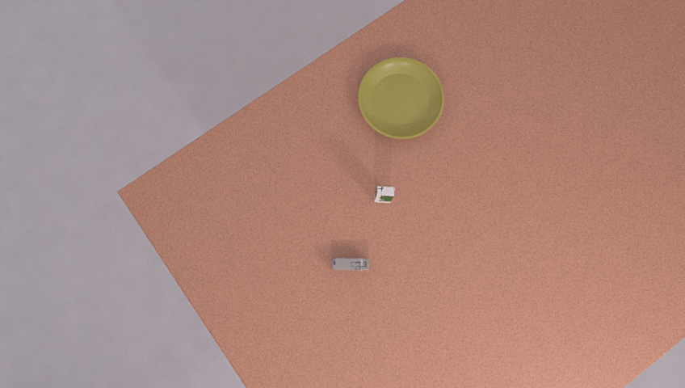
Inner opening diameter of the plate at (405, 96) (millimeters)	150
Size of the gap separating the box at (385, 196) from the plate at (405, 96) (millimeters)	100
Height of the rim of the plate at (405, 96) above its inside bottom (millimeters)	17
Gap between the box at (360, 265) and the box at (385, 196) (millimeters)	104
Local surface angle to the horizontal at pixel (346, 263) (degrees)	1
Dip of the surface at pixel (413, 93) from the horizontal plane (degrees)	0
